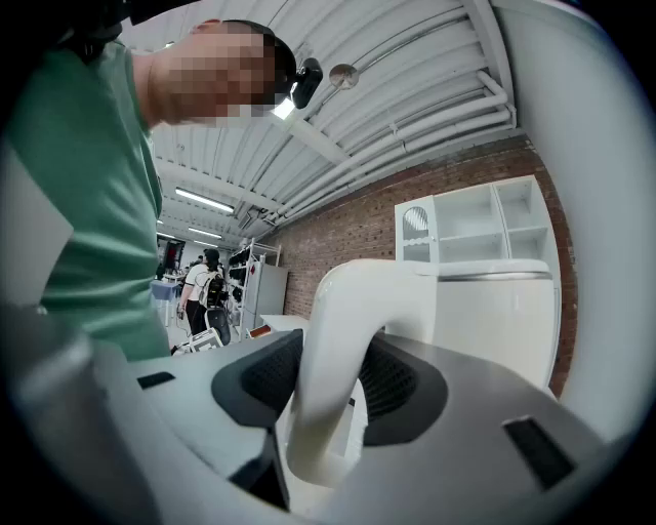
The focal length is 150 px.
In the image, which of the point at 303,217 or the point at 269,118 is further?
the point at 303,217

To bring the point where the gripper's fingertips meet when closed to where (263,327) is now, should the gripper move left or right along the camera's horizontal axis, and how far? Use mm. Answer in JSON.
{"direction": "left", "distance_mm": 874}

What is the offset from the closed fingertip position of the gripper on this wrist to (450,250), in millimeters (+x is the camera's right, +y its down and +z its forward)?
(929, -100, 911)

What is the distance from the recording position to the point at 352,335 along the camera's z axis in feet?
0.238

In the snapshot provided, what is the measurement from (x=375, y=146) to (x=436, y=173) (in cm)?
66.0

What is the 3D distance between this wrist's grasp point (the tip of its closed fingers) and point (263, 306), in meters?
2.637

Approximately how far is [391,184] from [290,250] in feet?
7.078

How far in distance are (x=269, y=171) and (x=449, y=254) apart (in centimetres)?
271.7

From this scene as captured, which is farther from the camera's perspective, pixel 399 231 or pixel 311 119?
pixel 311 119

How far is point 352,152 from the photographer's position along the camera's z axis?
182.7 cm

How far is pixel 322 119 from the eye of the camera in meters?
1.398

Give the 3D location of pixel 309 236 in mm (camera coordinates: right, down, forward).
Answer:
(-368, -353, 2638)

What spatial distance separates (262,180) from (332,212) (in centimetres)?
146.8

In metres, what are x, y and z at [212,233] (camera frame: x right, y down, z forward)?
(-3.968, -0.794, 4.469)

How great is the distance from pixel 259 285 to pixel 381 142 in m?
2.536

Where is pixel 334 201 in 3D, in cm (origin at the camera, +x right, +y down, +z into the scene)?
(6.7, -86.7, 234.7)

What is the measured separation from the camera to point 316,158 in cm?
197.9

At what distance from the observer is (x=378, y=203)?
67.90 inches

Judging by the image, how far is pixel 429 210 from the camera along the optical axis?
3.141ft

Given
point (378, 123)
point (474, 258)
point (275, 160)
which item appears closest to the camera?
point (474, 258)

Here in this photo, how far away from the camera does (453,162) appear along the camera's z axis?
44.36 inches

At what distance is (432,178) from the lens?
1284mm

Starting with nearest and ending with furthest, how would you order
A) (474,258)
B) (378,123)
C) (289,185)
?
1. (474,258)
2. (378,123)
3. (289,185)

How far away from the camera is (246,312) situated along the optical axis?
2469 millimetres

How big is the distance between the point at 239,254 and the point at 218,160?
2.113 metres

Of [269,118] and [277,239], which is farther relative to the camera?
[277,239]

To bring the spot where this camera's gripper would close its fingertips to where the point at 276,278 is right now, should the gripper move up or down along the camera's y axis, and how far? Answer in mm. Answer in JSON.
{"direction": "down", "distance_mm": 327}
